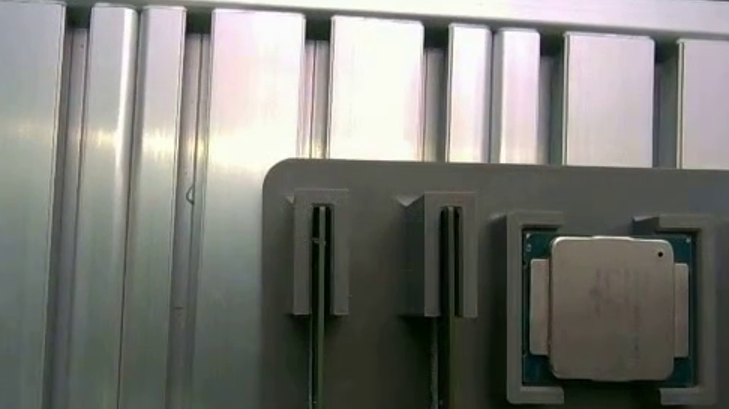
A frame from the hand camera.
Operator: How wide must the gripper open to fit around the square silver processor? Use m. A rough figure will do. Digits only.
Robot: 0.04
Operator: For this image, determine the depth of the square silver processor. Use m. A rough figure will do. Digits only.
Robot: 0.17
